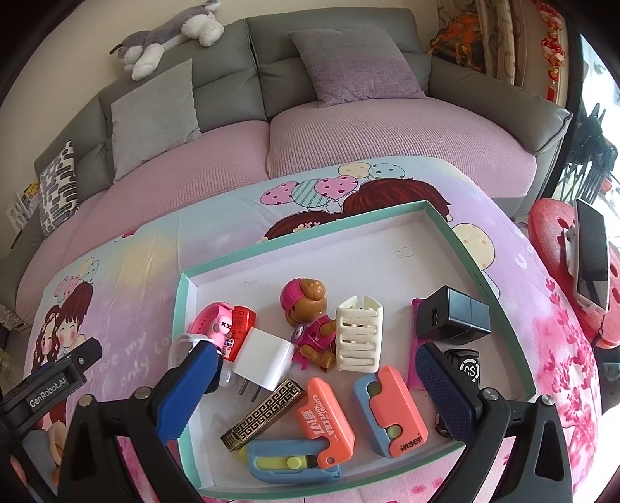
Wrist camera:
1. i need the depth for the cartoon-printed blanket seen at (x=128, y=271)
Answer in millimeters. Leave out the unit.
306
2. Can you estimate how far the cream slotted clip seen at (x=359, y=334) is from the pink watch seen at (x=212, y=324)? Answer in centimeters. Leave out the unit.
11.9
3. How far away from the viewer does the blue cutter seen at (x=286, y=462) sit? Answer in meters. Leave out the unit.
0.135
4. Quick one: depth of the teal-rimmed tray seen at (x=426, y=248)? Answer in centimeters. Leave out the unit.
23.9
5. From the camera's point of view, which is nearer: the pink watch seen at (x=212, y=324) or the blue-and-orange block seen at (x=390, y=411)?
blue-and-orange block
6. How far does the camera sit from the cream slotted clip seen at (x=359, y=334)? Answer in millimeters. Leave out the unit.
156
